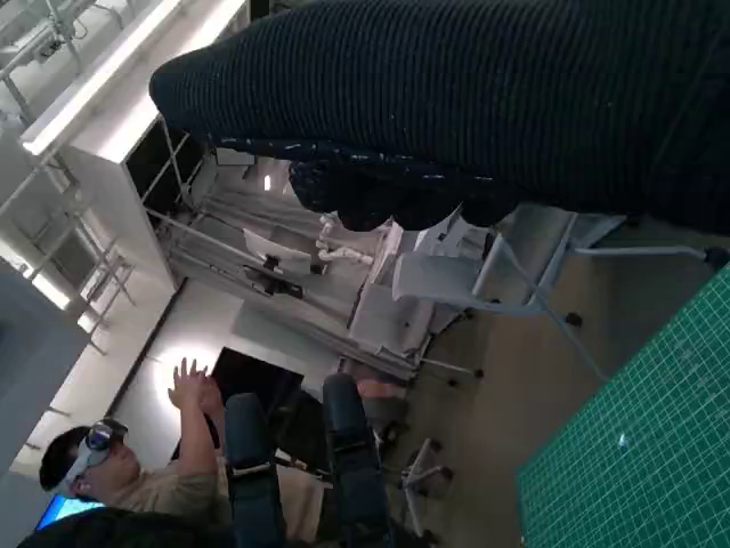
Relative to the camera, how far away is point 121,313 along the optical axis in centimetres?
439.1

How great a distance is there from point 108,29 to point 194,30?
0.68m

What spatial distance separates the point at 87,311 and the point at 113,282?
1.433 ft

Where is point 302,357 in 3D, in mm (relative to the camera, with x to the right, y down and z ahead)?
(-620, 869, 4670)

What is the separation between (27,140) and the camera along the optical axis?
2.49 metres

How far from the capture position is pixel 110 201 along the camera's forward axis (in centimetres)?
342.3

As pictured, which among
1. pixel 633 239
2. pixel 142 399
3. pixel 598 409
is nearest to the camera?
pixel 598 409

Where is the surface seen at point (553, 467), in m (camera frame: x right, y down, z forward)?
(0.207, 0.212, 0.498)

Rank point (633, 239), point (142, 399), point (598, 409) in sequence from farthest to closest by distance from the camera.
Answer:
point (142, 399) → point (633, 239) → point (598, 409)

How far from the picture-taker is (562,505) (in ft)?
1.51

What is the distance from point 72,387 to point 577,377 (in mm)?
4133

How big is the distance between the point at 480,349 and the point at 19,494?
3587 millimetres

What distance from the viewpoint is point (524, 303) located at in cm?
151.1

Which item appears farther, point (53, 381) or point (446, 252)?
point (53, 381)

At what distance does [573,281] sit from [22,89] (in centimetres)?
315.6

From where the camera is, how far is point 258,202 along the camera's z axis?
4.95 metres

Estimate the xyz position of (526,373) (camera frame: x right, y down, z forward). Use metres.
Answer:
(0.822, 0.513, 2.316)

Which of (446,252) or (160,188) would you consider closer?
(446,252)

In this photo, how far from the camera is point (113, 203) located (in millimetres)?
3443

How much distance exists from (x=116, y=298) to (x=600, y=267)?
4.20 metres

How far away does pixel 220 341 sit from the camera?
456.5 centimetres

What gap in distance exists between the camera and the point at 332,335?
178.13 inches

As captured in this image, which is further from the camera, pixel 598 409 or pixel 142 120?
pixel 142 120
